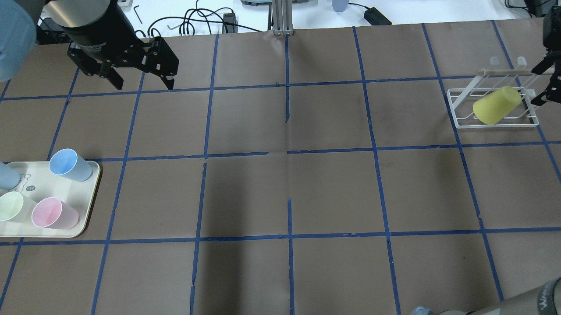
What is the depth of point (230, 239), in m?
0.79
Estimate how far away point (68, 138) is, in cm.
94.6
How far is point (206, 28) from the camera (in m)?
1.20
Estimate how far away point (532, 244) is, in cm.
74.5
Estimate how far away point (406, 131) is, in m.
0.89
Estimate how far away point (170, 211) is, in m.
0.83
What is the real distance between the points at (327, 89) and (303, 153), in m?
0.24
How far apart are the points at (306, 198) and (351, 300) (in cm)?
26.7
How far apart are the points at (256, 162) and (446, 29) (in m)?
0.79
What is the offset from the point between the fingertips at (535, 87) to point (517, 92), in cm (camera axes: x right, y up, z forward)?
2.2, 0.4, 7.9
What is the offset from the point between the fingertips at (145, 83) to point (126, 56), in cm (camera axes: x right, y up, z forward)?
1.2, 1.8, -9.2
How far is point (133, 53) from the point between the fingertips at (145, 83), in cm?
9.9
